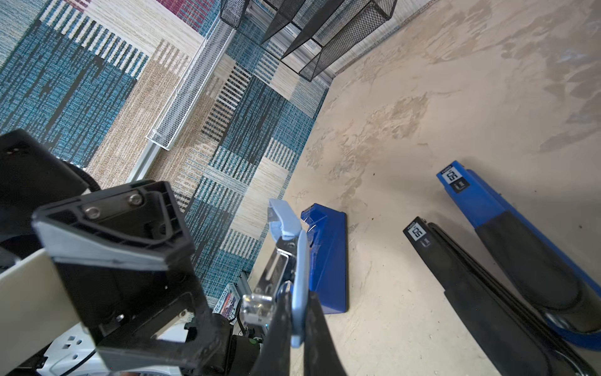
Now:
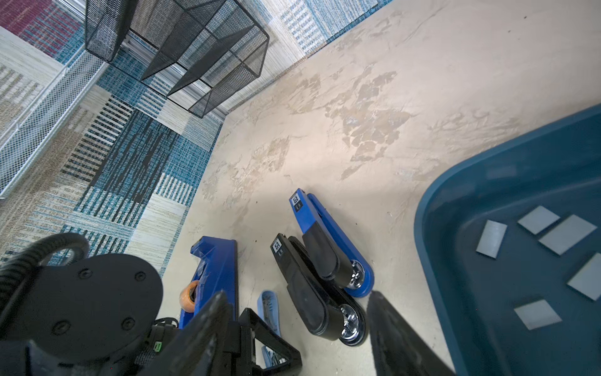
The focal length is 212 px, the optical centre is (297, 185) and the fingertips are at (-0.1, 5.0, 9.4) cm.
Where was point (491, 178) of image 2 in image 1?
out of view
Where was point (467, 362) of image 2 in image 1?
out of view
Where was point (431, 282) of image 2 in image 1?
out of view
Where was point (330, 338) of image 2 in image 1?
out of view
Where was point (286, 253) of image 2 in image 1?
[436, 246]
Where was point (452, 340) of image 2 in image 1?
out of view
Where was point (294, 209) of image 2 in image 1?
[451, 189]
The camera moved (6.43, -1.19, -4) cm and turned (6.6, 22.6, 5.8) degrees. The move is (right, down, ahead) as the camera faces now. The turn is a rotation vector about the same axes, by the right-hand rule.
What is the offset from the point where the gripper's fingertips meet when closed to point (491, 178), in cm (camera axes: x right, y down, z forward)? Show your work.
In image 1: out of view, so can't triangulate
Estimated depth ≈ 15.5 cm
Right of the camera = (x − centre x) × depth ÷ focal length = (491 − 297) × 15.5 ÷ 212 = 14.2 cm
Down from the camera = (y − centre y) × depth ÷ focal length = (178 − 185) × 15.5 ÷ 212 = -0.5 cm
Offset = (right, down, depth) − fingertips = (14.2, -0.5, 15.5) − (-0.1, 5.0, 9.4) = (14.3, -5.5, 6.1) cm
Would closing now pinch that exact spot? no
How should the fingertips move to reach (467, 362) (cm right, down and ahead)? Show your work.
In image 1: out of view, so can't triangulate
Estimated depth ≈ 11.4 cm
Right of the camera ≈ 9.2 cm
Down from the camera ≈ 9.0 cm
Offset = (right, down, depth) − fingertips = (9.2, 9.0, 11.4) − (-0.1, 5.0, 9.4) = (9.3, 4.0, 2.0) cm
Would closing now pinch that exact spot? no
